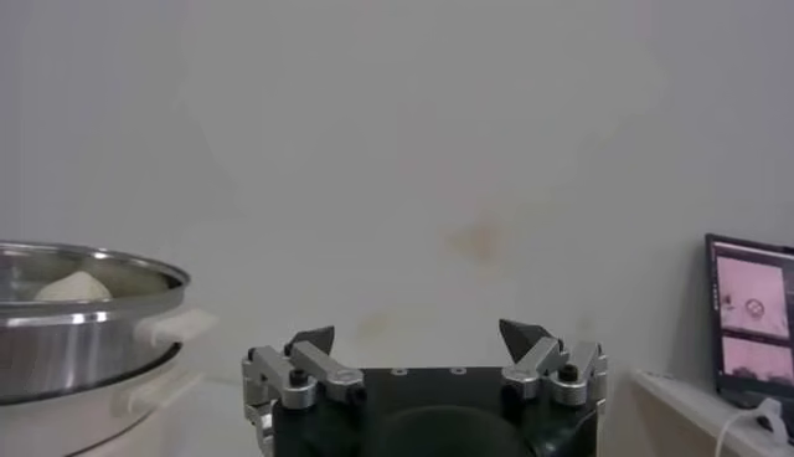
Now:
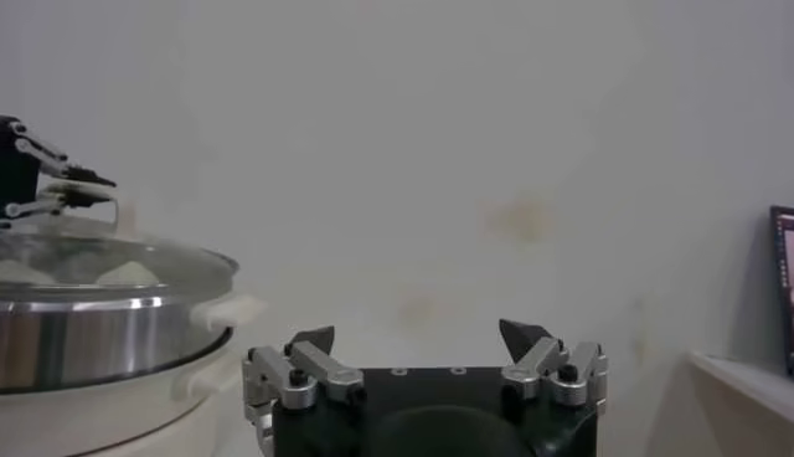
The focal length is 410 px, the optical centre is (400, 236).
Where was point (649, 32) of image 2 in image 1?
[600, 68]
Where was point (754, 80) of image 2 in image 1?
[692, 118]
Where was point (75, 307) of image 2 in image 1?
[9, 322]
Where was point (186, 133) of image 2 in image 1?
[149, 141]
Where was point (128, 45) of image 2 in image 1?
[92, 50]
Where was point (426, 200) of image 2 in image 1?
[386, 218]
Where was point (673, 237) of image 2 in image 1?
[618, 261]
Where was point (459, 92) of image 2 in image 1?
[422, 115]
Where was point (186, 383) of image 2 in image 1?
[127, 398]
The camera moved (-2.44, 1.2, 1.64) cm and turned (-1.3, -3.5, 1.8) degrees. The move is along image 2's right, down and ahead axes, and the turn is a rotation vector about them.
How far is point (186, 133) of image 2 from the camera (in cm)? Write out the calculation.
Match in image 1: (149, 141)
Lens distortion: small
With the camera's turn undone = (149, 141) rotated by (1.3, 3.5, -1.8) degrees = (178, 142)
Disparity in y = 142 - 133 = 9 px, too small to triangulate
Estimated depth: about 71.7 cm
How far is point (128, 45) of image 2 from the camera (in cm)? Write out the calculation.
Match in image 1: (92, 50)
Lens distortion: small
With the camera's turn undone = (92, 50) rotated by (1.3, 3.5, -1.8) degrees = (121, 56)
Disparity in y = 56 - 45 = 11 px
Pixels from centre = 56 - 236 = -180 px
Depth = (focal length * move down - pixels from centre * move ahead) / disparity = (410 * 1.2 - (-180) * 1.64) / 11 = (492 - (-295.2)) / 11 = 787.2 / 11 = 71.6 cm
